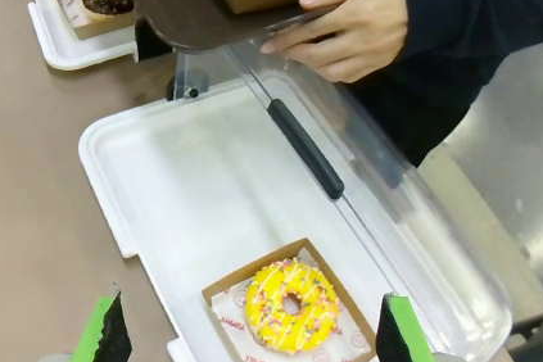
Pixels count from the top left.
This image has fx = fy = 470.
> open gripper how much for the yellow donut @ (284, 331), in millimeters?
about 91 millimeters
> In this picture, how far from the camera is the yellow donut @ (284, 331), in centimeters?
about 42.6 centimeters
